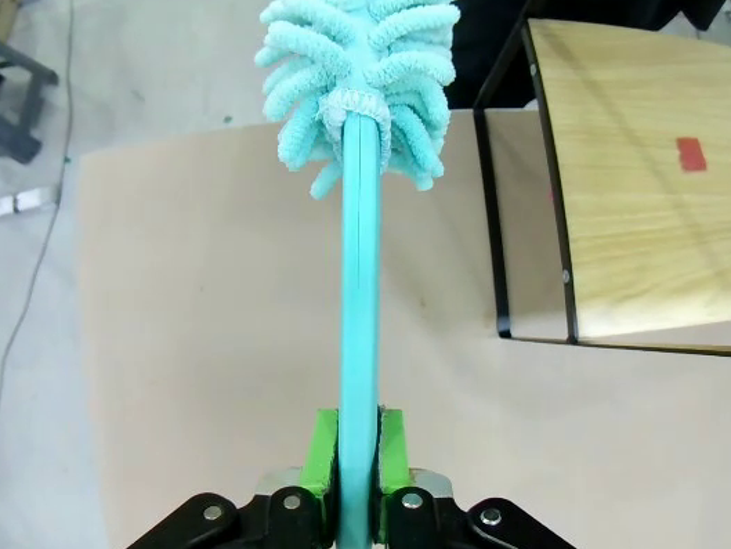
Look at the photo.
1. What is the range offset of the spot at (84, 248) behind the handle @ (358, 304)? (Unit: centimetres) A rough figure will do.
30
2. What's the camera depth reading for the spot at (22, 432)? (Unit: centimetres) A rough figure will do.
126
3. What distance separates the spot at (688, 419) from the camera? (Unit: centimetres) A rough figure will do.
41
